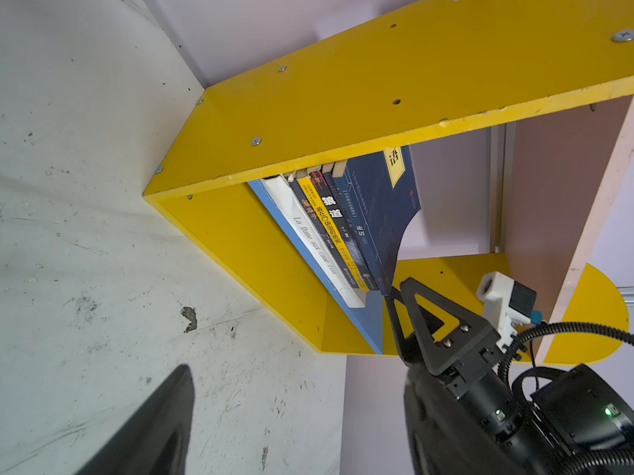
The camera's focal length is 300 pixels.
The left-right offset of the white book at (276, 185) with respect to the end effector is 2.1 cm left.
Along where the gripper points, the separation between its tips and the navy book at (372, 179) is 20.9 cm.
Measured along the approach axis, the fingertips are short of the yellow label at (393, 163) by 26.1 cm.
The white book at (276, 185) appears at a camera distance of 27.7 cm.
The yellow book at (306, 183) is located 18.5 cm from the end effector's fingertips.
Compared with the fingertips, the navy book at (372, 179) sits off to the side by 6.9 cm right.
